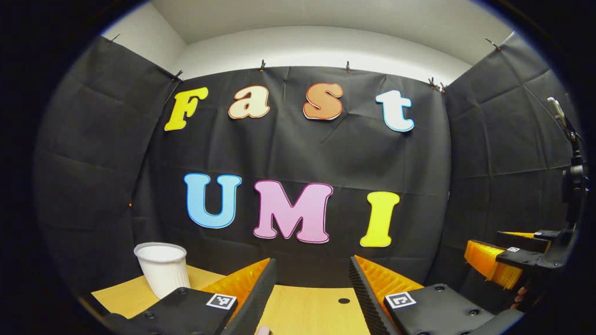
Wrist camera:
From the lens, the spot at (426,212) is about 69 cm away.
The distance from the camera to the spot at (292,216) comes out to 77 cm.
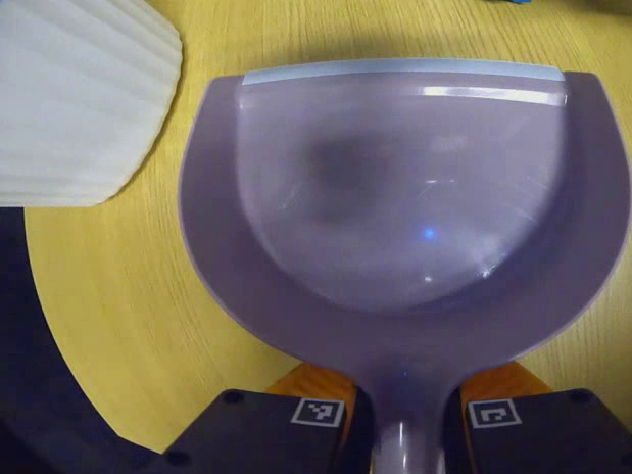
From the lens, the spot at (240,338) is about 20 cm away.
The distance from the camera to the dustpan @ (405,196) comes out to 14 cm.
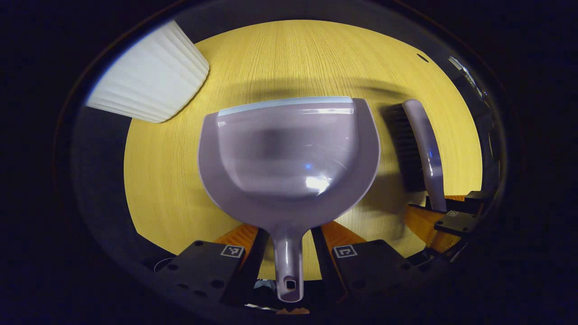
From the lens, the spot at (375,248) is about 6 cm away.
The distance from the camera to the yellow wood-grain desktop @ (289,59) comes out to 18 cm.
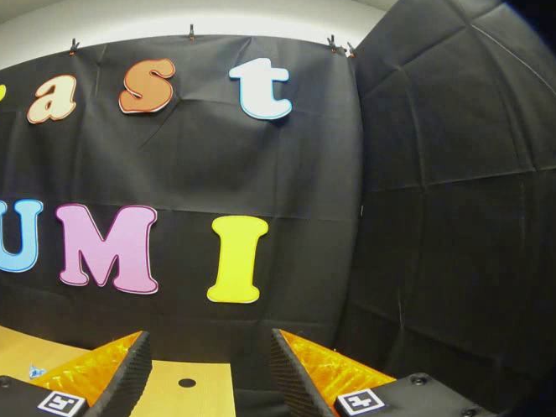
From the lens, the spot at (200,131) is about 80 cm away.
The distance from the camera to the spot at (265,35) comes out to 90 cm.
